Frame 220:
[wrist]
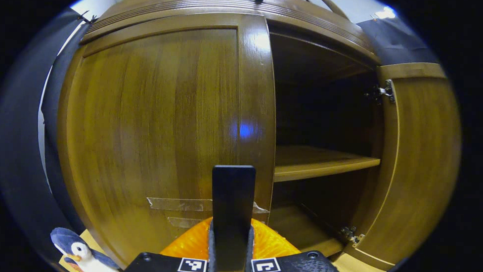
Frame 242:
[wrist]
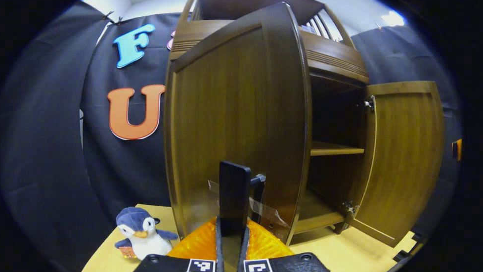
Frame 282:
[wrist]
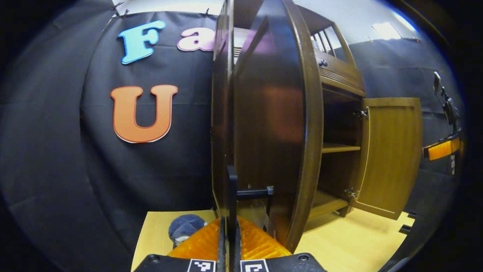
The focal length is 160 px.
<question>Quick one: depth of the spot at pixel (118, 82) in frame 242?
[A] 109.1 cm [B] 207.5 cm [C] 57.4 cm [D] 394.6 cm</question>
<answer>C</answer>
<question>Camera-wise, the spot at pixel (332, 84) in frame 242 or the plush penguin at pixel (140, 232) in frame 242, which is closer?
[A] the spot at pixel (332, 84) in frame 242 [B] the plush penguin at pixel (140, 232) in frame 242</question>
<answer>B</answer>
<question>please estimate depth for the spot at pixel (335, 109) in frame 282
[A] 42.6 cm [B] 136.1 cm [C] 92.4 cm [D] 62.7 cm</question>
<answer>D</answer>
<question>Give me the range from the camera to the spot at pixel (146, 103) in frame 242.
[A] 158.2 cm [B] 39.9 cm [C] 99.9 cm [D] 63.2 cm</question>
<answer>D</answer>
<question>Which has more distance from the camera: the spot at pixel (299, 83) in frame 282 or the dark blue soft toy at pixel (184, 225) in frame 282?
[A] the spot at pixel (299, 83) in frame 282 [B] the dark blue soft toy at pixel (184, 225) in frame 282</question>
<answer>B</answer>
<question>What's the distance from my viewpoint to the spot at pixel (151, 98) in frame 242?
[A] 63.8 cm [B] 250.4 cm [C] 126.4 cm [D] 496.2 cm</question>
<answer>A</answer>
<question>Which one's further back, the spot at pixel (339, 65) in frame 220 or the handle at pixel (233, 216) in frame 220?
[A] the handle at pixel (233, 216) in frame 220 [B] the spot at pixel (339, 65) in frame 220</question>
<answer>B</answer>
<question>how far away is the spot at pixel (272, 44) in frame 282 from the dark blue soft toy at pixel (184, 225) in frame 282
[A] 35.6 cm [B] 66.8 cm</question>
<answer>A</answer>
